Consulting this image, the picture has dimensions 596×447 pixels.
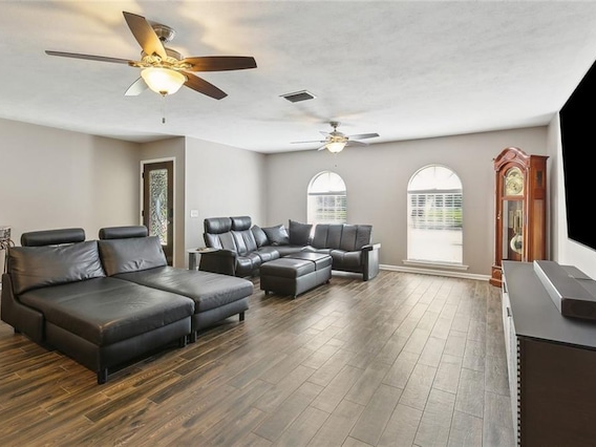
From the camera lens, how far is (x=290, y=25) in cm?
230

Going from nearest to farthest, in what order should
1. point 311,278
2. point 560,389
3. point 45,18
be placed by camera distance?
point 560,389 → point 45,18 → point 311,278

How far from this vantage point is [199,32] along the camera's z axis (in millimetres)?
2373

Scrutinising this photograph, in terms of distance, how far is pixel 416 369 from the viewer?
2.57m

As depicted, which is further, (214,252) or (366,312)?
(214,252)

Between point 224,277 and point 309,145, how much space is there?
419 centimetres

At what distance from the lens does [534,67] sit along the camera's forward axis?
10.0 feet

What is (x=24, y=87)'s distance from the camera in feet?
11.4

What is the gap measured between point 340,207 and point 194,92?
4.40 metres

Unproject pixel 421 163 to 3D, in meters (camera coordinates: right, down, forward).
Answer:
(2.42, -1.19, 6.25)

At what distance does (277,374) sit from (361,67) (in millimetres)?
2843

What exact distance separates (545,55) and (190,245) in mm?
5720

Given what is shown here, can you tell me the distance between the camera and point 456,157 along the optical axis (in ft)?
19.4

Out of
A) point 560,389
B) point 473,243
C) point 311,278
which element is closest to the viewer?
point 560,389

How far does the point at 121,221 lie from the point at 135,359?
4620mm

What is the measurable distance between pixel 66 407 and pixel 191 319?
1.11m

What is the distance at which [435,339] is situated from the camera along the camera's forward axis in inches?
124

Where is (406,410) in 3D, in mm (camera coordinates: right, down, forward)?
(698, 1207, 2047)

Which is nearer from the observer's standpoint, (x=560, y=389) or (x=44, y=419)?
(x=560, y=389)

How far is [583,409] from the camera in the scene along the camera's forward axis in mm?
1423

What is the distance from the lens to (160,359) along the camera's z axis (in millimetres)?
2660

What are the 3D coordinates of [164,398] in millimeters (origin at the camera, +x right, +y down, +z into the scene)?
(-911, 1188, 2114)

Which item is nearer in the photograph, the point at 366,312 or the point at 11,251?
the point at 11,251
